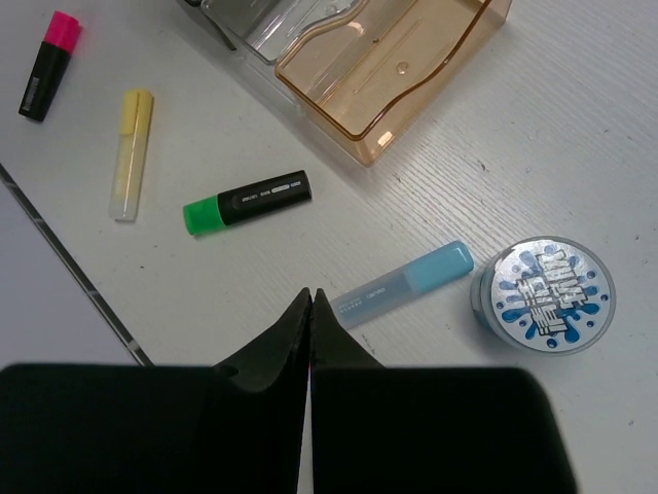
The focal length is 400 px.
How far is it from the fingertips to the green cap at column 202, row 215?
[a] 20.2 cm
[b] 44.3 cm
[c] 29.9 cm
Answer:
a
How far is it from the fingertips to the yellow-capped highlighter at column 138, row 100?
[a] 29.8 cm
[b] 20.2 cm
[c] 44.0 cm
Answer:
a
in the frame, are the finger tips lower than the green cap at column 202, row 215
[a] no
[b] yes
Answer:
b
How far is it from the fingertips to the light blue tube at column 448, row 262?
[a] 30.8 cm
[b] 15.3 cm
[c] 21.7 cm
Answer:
b
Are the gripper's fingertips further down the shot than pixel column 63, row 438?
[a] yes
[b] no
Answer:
b
